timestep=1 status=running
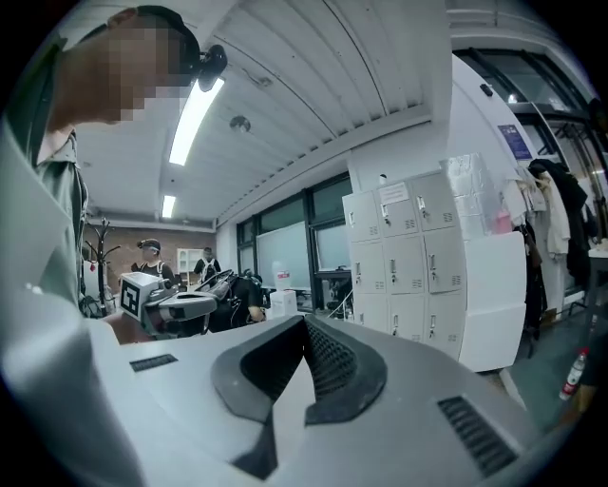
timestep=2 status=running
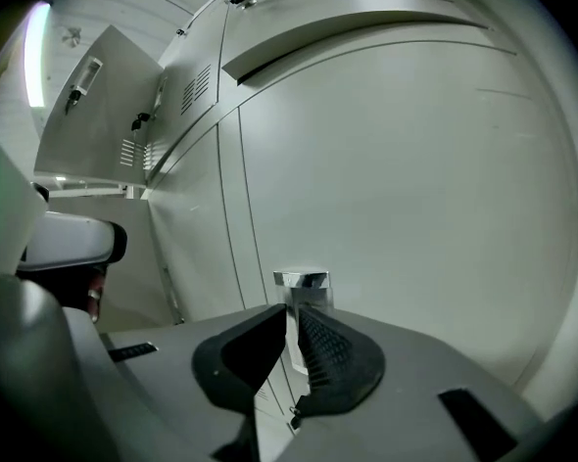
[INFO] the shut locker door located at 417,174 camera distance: 0.2 ft.
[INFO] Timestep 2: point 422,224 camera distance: 0.2 ft.
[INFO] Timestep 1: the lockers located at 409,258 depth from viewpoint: 3.0 ft.
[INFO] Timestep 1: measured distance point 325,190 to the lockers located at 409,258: 6.1 ft.
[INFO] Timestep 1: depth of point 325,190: 7.8 ft.
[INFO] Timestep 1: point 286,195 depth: 8.8 ft.
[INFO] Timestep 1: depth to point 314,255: 7.5 ft.
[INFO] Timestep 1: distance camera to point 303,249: 8.2 ft.
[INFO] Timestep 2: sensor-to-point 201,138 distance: 0.4 ft.
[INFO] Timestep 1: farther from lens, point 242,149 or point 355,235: Point 242,149.
